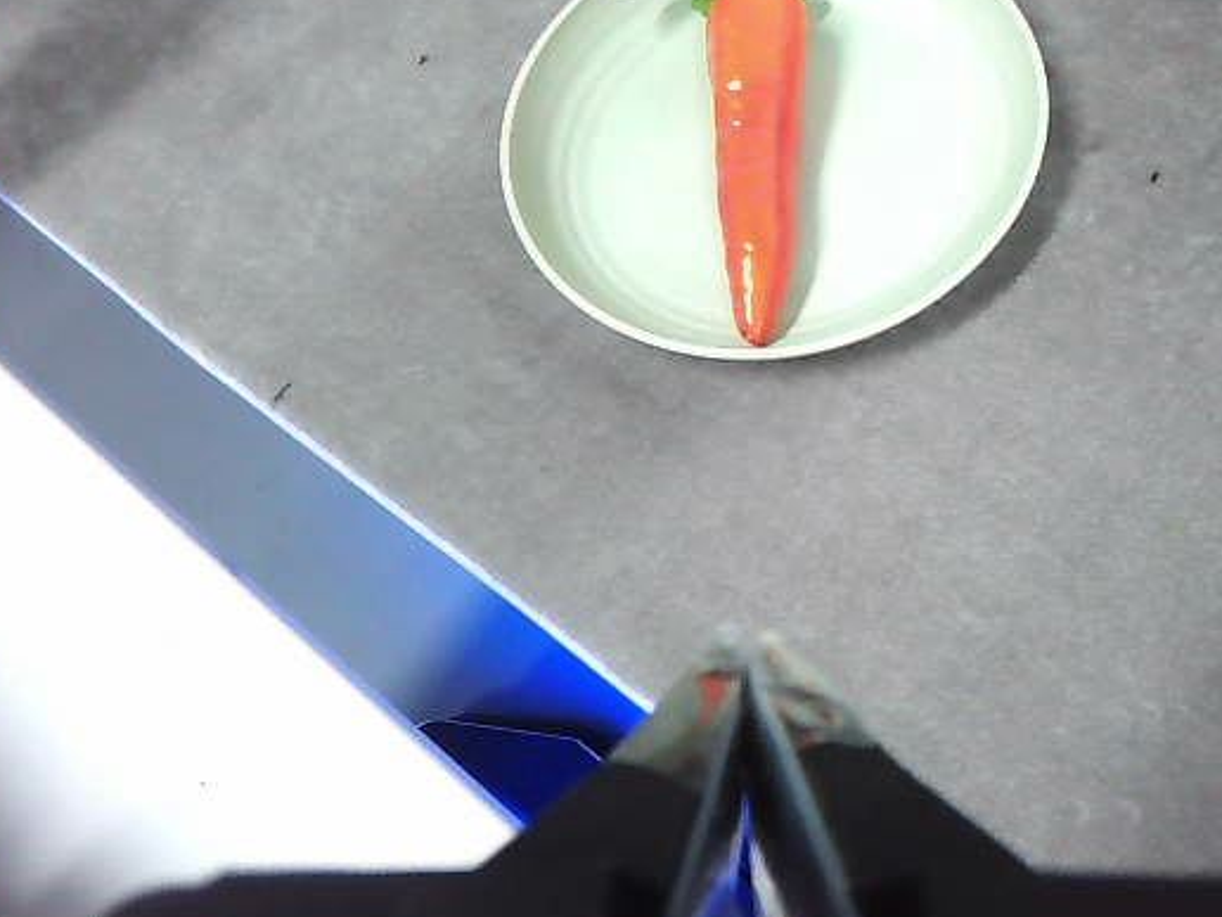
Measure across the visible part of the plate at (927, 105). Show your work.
Physical span ≈ 19.6 cm
Edges: (514, 226), (1039, 58)
Apparent span = sqrt((1039 - 514)^2 + (226 - 58)^2) = 551 px
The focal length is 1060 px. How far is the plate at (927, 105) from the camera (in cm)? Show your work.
Distance from the camera = focal length * physical span / apparent span = 1060 * 19.6 / 551 = 37.7 cm
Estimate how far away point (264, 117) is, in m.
0.452
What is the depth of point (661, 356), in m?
0.385
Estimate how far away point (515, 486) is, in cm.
37.3
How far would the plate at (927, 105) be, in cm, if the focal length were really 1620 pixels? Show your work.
Distance from the camera = focal length * physical span / apparent span = 1620 * 19.6 / 551 = 57.6 cm
